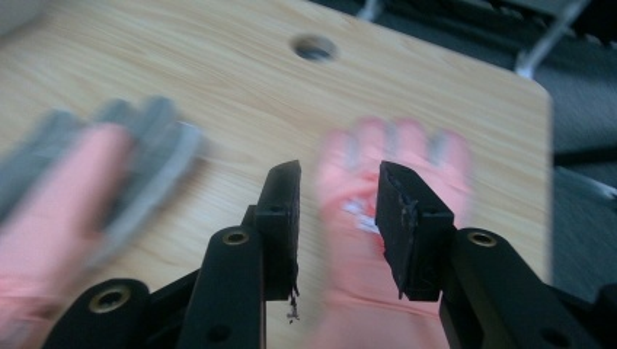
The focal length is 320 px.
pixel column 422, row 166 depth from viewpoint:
20 cm
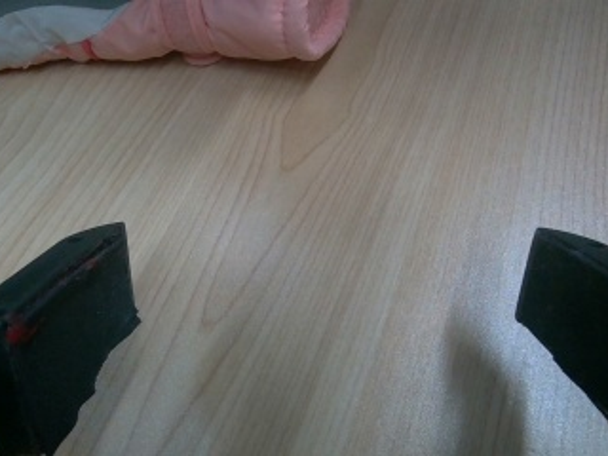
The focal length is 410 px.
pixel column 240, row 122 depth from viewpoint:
16 cm
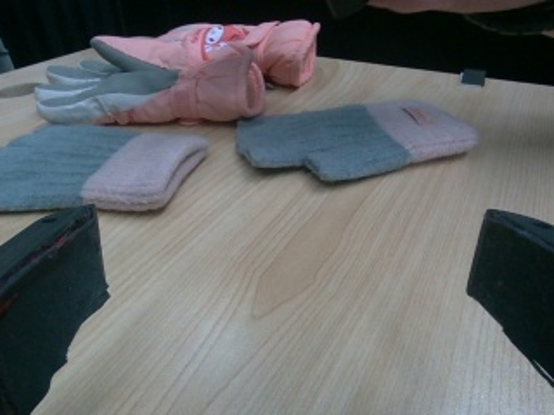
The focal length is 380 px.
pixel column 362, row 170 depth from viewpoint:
24 cm
